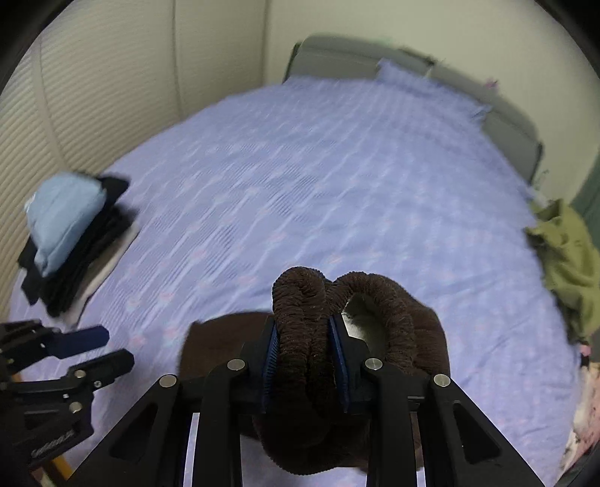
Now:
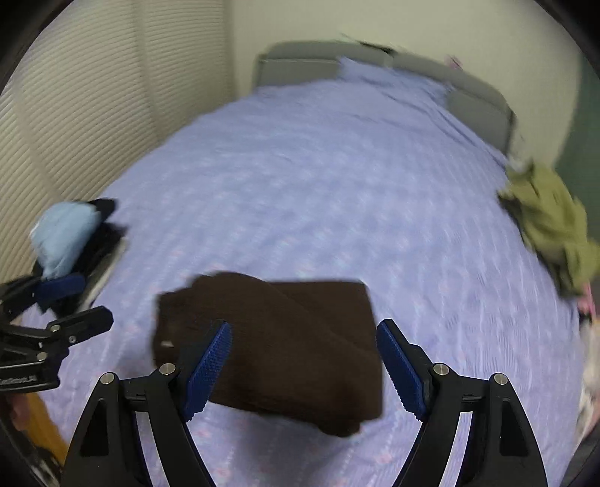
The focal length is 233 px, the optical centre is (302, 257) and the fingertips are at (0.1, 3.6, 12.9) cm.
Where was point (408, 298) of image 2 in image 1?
[451, 337]
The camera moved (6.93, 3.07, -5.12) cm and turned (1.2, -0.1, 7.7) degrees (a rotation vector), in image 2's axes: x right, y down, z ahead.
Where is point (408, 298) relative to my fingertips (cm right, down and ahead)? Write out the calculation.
In image 1: (451, 337)
Lens distortion: too large to triangulate
Estimated depth: about 33.2 cm
Right of the camera: about 16.7 cm
Down from the camera: about 6.3 cm
From the fingertips = (right, down, depth) - fingertips = (16.7, 6.3, 33.2) - (0.1, 3.6, 12.9) = (16.6, 2.7, 20.3) cm
Would closing now pinch that exact spot? no
